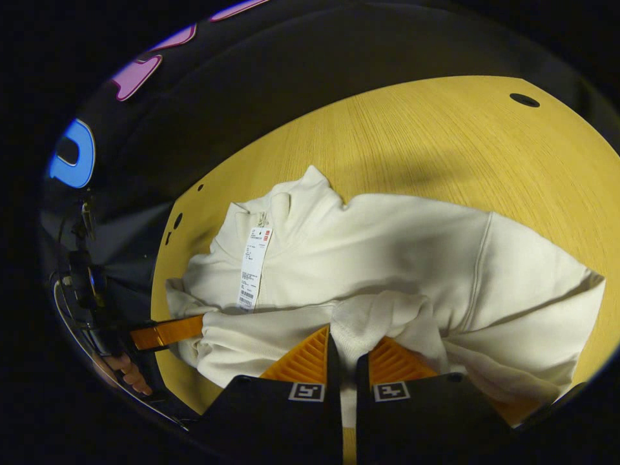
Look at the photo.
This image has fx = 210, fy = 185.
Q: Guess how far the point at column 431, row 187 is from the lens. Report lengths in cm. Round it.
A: 17 centimeters
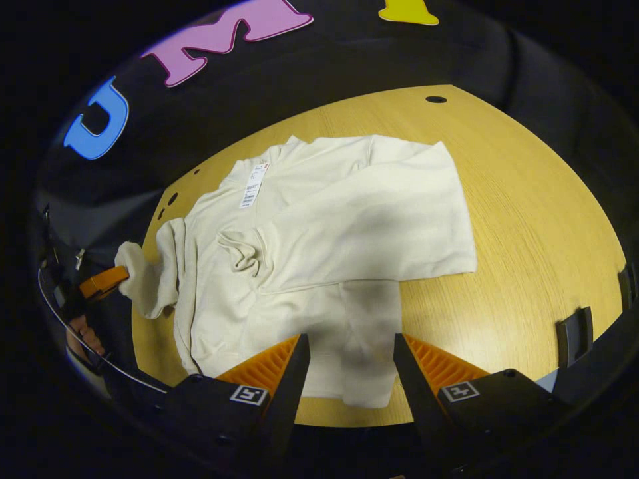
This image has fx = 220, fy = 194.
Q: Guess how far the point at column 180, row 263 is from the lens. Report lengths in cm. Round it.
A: 39 centimeters
